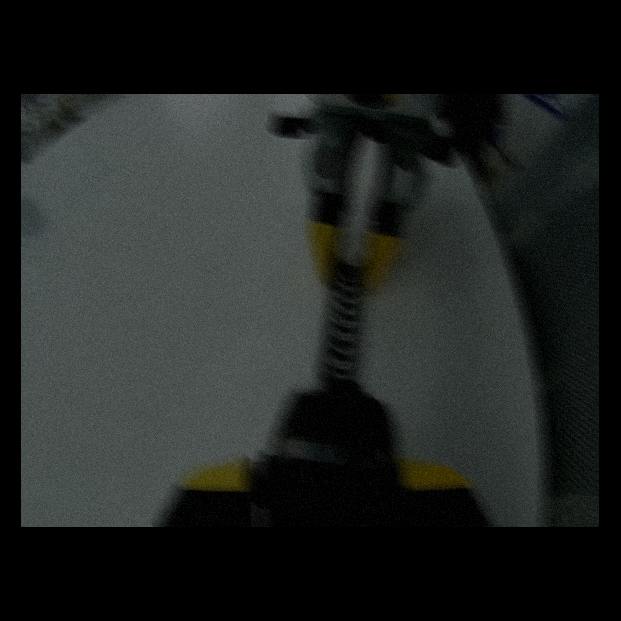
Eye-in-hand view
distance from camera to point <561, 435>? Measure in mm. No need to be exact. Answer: Roughly 163 millimetres
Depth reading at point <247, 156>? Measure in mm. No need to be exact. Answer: Roughly 374 millimetres
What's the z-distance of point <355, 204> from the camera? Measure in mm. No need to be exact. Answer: Roughly 304 millimetres
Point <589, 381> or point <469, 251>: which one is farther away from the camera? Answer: Point <469, 251>
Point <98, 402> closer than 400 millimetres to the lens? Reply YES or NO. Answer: YES
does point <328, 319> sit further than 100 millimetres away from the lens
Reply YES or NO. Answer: YES
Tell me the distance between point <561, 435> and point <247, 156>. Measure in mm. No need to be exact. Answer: Roughly 461 millimetres
